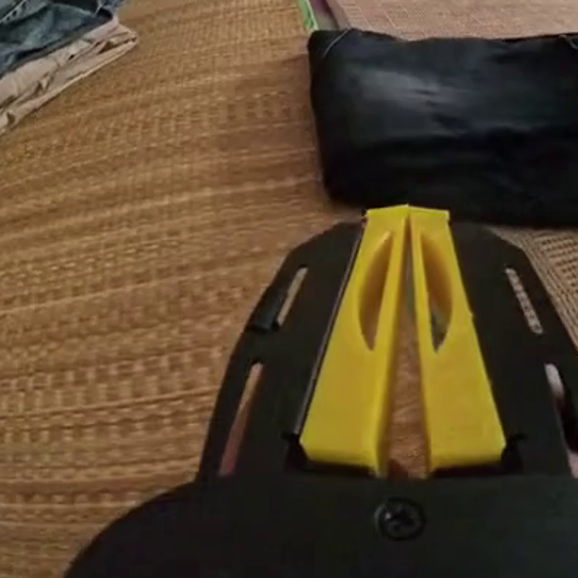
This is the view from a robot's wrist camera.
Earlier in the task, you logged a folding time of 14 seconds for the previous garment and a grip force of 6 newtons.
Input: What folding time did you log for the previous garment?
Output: The folding time logged for the previous garment was 14 seconds.
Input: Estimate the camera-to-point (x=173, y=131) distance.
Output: 43.6 centimetres.
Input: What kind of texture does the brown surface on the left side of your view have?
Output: It has a woven, straw-like texture with streaky lines running across it.
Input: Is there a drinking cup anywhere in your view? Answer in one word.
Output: No
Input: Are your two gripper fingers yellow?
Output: Yes, both are yellow.
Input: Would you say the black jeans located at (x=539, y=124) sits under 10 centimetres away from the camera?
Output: No.
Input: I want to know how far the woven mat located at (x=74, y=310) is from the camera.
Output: 33.7 centimetres.
